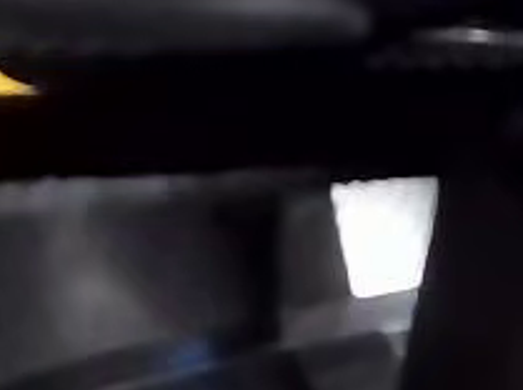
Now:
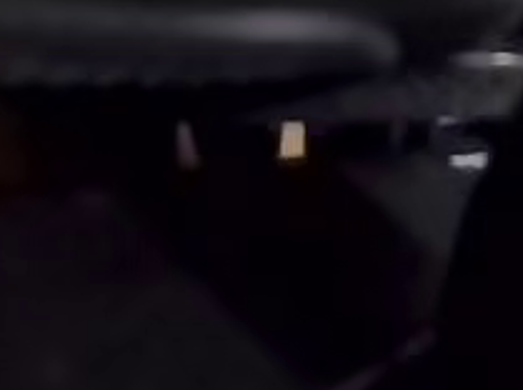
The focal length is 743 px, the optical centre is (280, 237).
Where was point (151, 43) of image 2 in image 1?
on the gripper
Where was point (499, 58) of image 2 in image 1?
on the gripper
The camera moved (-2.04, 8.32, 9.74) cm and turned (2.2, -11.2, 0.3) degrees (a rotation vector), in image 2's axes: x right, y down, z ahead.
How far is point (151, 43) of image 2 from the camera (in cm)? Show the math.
Same point in image 1: it moves with the camera, so can't triangulate
Estimated depth ≈ 5.9 cm
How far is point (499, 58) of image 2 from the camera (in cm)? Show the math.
Same point in image 1: it moves with the camera, so can't triangulate
Estimated depth ≈ 6.3 cm
